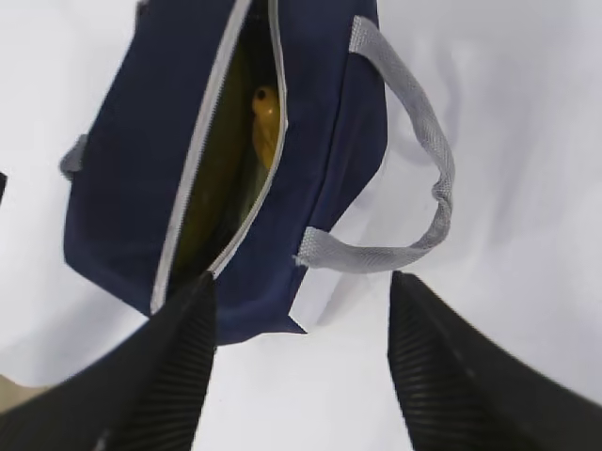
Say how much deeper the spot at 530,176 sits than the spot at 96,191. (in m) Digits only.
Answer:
0.185
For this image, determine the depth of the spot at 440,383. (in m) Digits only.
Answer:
0.083
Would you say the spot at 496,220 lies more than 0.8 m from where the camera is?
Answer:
no
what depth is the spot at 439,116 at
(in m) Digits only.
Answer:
0.440
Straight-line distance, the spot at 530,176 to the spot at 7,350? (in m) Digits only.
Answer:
0.534
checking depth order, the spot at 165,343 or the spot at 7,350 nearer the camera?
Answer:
spot at 165,343
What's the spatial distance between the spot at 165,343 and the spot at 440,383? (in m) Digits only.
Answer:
0.050
